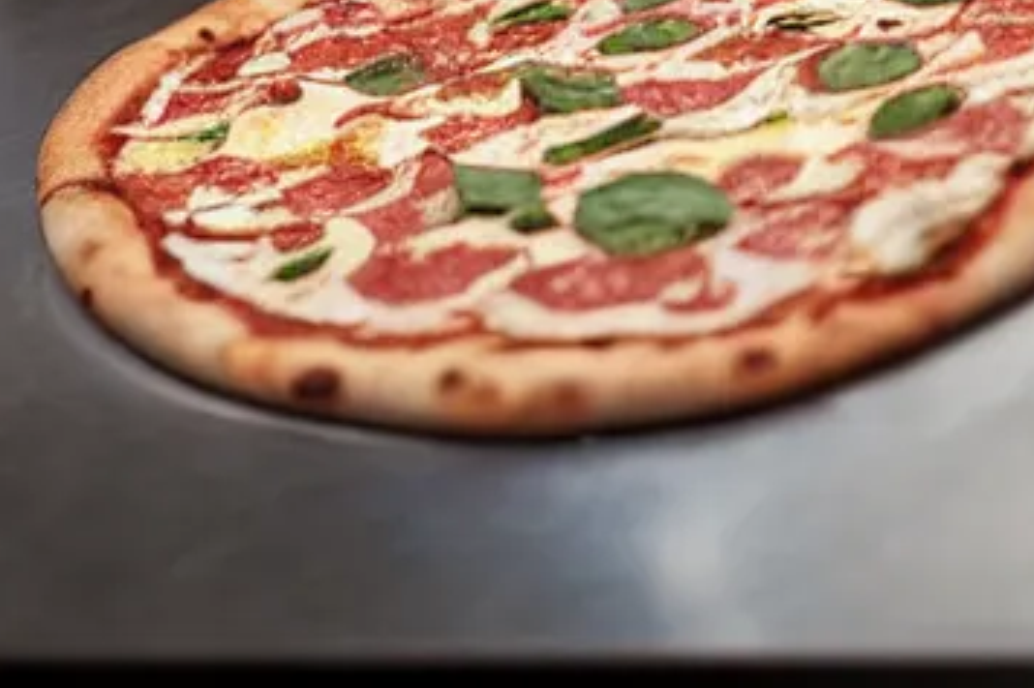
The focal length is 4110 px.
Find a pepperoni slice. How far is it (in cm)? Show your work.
Position in the image: (611, 280)
Edge pixels: (515, 291), (707, 268)
Apparent span = √((707 - 515)² + (291 - 268)²) = 193 px
Physical span ≈ 6.0 cm
Distance = focal length · physical span / apparent span = 4110 · 6.0 / 193 = 127.8 cm
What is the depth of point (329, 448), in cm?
123.7
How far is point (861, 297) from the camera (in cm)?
124.1
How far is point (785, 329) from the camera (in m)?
1.227
